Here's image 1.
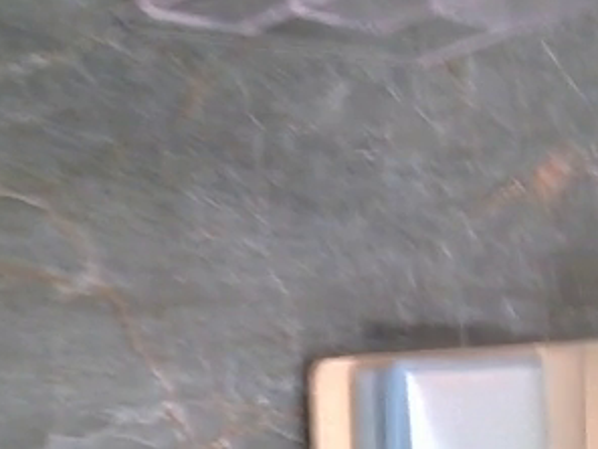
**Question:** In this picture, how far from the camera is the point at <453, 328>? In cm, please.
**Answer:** 23.8 centimetres

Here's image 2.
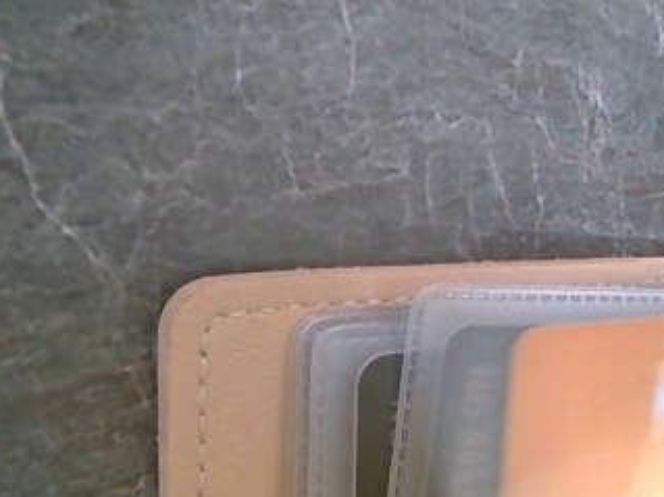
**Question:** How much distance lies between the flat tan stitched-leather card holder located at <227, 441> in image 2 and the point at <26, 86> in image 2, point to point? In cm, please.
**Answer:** 3.7 centimetres

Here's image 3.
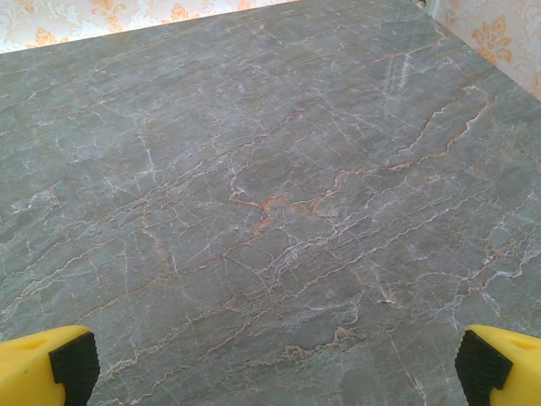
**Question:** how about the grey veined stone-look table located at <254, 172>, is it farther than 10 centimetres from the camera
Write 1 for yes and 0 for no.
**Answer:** 1

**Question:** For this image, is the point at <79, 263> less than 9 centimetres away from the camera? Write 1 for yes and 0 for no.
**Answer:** 0

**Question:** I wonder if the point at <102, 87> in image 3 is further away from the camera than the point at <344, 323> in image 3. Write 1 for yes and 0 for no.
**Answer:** 1

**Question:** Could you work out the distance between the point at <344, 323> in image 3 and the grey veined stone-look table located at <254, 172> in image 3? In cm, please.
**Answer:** 10.6 centimetres

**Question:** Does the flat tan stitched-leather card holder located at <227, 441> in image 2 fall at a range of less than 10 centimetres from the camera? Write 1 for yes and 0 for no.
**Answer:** 1

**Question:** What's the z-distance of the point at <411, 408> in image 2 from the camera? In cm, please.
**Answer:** 8.7 centimetres

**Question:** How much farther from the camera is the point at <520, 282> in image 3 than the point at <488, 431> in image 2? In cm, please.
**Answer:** 7.9 centimetres

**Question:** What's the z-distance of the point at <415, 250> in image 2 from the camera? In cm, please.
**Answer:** 8.8 centimetres

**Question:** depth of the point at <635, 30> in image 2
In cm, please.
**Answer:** 9.3 centimetres

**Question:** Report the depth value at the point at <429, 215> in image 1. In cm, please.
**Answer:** 24.0 centimetres

